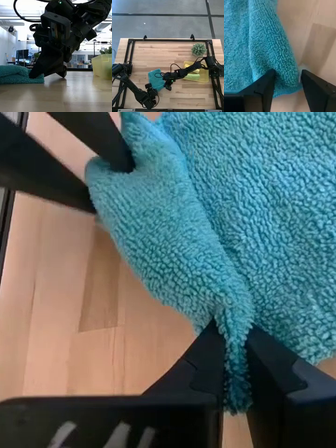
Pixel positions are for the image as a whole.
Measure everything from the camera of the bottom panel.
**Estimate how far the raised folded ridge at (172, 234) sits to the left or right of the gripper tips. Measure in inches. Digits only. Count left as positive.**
+1

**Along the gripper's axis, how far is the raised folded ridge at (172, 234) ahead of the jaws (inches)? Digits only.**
1

